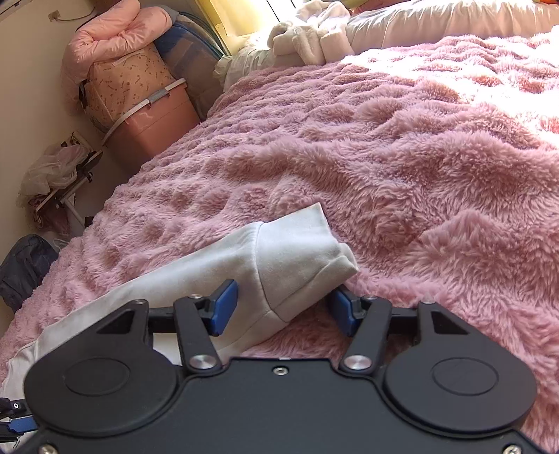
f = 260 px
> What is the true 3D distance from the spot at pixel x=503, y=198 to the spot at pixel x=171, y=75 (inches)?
55.8 in
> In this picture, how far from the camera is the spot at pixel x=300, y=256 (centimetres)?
14.2 cm
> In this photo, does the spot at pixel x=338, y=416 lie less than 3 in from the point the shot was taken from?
Yes
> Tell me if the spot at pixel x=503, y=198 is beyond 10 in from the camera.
No
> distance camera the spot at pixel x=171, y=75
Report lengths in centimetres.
109.3 cm
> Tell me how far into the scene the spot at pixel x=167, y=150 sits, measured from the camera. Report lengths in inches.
31.1 in
